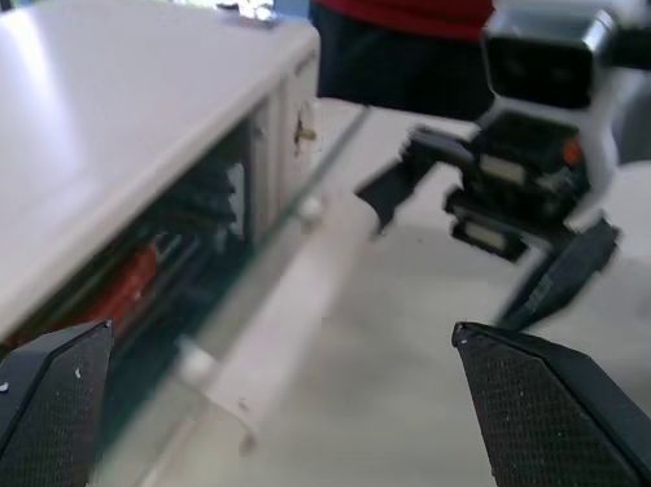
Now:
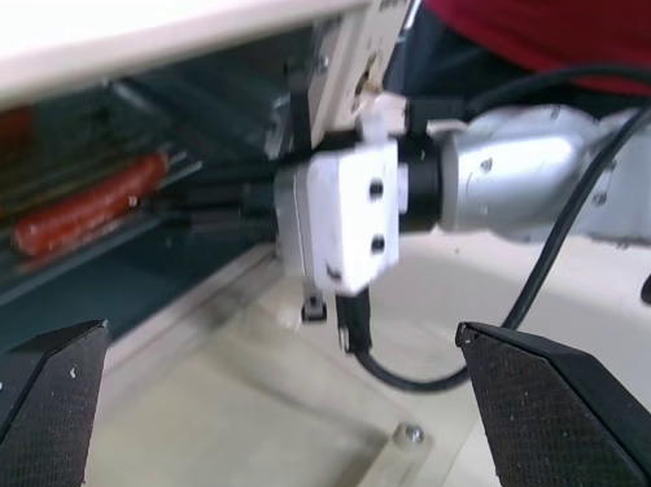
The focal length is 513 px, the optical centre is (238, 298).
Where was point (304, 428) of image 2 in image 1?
[336, 439]
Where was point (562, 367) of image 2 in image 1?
on the gripper
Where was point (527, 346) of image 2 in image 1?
on the gripper
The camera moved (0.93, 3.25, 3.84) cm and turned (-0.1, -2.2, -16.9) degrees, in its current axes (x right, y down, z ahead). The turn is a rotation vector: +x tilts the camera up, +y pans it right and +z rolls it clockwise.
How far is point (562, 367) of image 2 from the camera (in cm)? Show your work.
Same point in image 1: it moves with the camera, so can't triangulate
Estimated depth ~ 7.5 cm
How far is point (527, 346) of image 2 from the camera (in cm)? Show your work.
Same point in image 1: it moves with the camera, so can't triangulate
Estimated depth ~ 8.3 cm
